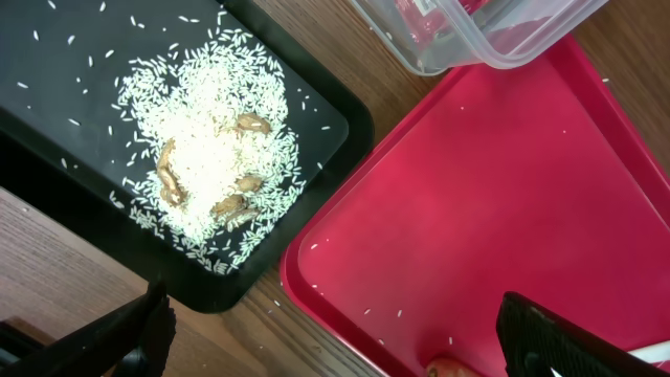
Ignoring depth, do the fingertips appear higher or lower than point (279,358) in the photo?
In the photo, the fingertips appear higher than point (279,358).

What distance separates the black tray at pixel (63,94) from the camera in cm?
It's roughly 23.2 centimeters from the lens.

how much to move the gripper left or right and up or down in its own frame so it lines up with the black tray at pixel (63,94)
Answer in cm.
It's 18.8 centimeters to the left and 2.9 centimeters up in the gripper's frame.

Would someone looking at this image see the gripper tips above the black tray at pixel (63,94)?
No.

